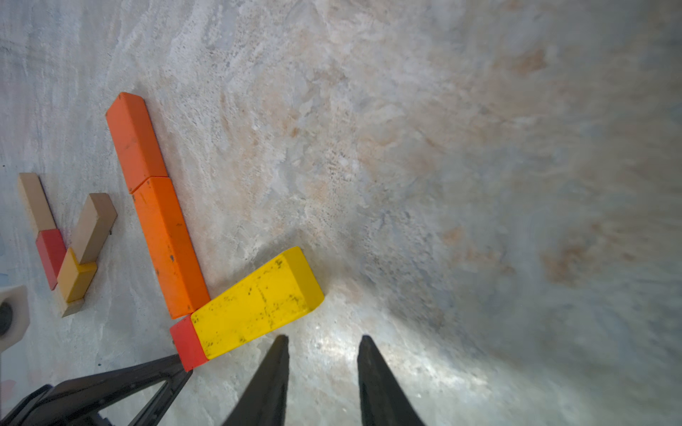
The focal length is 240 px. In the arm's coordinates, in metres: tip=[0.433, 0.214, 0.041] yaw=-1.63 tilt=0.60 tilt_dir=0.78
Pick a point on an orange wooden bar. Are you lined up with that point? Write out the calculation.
Orange wooden bar: at (170, 247)
Spot straight below the gripper: (351, 318)
Error right in the picture: about -0.121 m
Error up in the picture: about 0.024 m
Picture right, in the arm's axes = (cos(yaw), sin(yaw)) = (cos(-1.63), sin(-1.63)) = (-0.059, -0.998)
Picture up, in the arm's axes = (-sin(yaw), cos(yaw)) = (0.998, -0.059)
Move = error right * picture right + error up * picture up = -0.121 * (-0.059, -0.998) + 0.024 * (0.998, -0.059) = (0.031, 0.119) m
Target = tip + move = (0.433, 0.214) + (0.031, 0.119) = (0.464, 0.333) m
Length of the move = sqrt(0.031^2 + 0.119^2) = 0.123 m
Lined up (within 0.02 m)? 0.123 >= 0.02, so no
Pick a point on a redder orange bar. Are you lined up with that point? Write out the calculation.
Redder orange bar: at (136, 140)
Spot straight below the gripper: (351, 318)
Error right in the picture: about -0.150 m
Error up in the picture: about 0.090 m
Picture right, in the arm's axes = (cos(yaw), sin(yaw)) = (cos(-1.63), sin(-1.63)) = (-0.059, -0.998)
Picture up, in the arm's axes = (-sin(yaw), cos(yaw)) = (0.998, -0.059)
Move = error right * picture right + error up * picture up = -0.150 * (-0.059, -0.998) + 0.090 * (0.998, -0.059) = (0.099, 0.144) m
Target = tip + move = (0.433, 0.214) + (0.099, 0.144) = (0.532, 0.358) m
Length of the move = sqrt(0.099^2 + 0.144^2) = 0.175 m
Lined up (within 0.02 m)? 0.175 >= 0.02, so no
